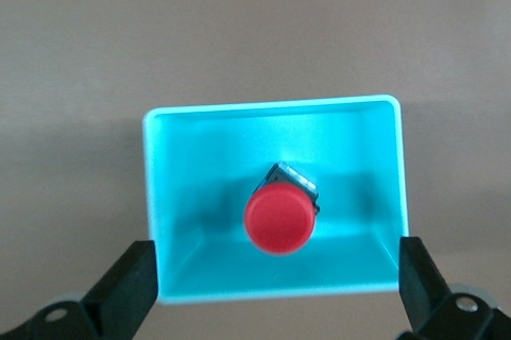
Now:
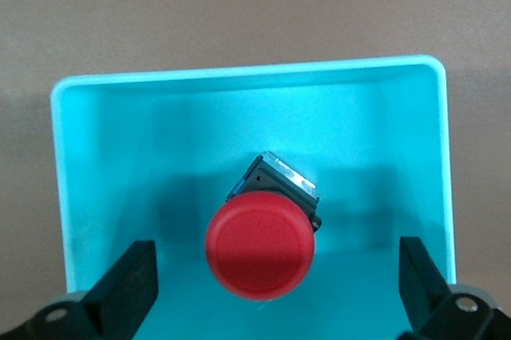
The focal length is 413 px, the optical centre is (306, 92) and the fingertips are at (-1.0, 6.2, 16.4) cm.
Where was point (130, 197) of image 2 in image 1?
[184, 193]
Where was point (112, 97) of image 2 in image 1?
[175, 122]
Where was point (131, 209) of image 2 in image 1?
[185, 202]
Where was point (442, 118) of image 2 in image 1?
[398, 139]
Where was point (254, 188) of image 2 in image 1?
[274, 183]
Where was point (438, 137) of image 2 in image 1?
[395, 152]
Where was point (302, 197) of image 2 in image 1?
[306, 191]
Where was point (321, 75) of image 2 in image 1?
[318, 107]
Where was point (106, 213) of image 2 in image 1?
[171, 203]
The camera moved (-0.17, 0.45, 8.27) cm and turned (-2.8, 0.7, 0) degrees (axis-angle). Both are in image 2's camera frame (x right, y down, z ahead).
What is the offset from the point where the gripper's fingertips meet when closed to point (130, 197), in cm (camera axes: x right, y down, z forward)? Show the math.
In image 1: (184, 193)
Lens distortion: small
With the camera's turn undone = (184, 193) rotated by (2.8, -0.7, 0) degrees = (180, 172)
Disparity in x = 180 - 130 = 50 px
Pixels from centre = 180 - 306 = -126 px
Depth = (focal length * move right - pixels from centre * move ahead) / disparity = (413 * (-0.17) - (-126) * 8.27) / 50 = (-70.21 - (-1042.02)) / 50 = 971.81 / 50 = 19.4 cm
Right of the camera = (x - centre x) * depth / focal length = (130 - 306) * 19.4 / 413 = -8.3 cm
Down from the camera = (y - centre y) * depth / focal length = (197 - 92) * 19.4 / 413 = 4.9 cm
Offset = (right, down, depth) - fingertips = (-8.3, 4.9, 19.4) - (-1.0, 6.2, 16.4) = (-7.3, -1.3, 3.0) cm
Between the fingers? no
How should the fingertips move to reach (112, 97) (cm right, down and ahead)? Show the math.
In image 1: (175, 122)
Lens distortion: small
With the camera's turn undone = (175, 122) rotated by (2.8, -0.7, 0) degrees = (170, 102)
Disparity in x = 170 - 112 = 58 px
Pixels from centre = 170 - 306 = -136 px
Depth = (focal length * move right - pixels from centre * move ahead) / disparity = (413 * (-0.17) - (-136) * 8.27) / 58 = (-70.21 - (-1124.72)) / 58 = 1054.51 / 58 = 18.2 cm
Right of the camera = (x - centre x) * depth / focal length = (112 - 306) * 18.2 / 413 = -8.5 cm
Down from the camera = (y - centre y) * depth / focal length = (97 - 92) * 18.2 / 413 = 0.2 cm
Offset = (right, down, depth) - fingertips = (-8.5, 0.2, 18.2) - (-1.0, 6.2, 16.4) = (-7.5, -6.0, 1.8) cm
Between the fingers? no
